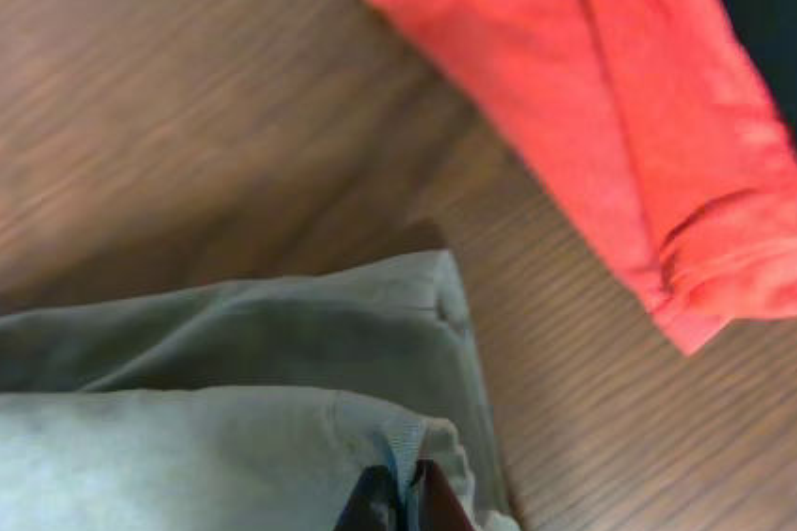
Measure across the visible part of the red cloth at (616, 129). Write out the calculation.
Actual span ~ 8.1 cm
Edge pixels: (549, 190), (730, 28)
Span in the image = sqrt((730 - 549)**2 + (190 - 28)**2) = 243 px
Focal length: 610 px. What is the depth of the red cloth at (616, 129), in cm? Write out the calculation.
Distance = focal length * actual span / span in the image = 610 * 8.1 / 243 = 20.3 cm
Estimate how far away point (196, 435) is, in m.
0.198
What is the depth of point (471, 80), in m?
0.224
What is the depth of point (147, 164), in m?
0.241
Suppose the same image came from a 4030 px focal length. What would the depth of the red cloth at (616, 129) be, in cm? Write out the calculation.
Distance = focal length * actual span / span in the image = 4030 * 8.1 / 243 = 134.3 cm
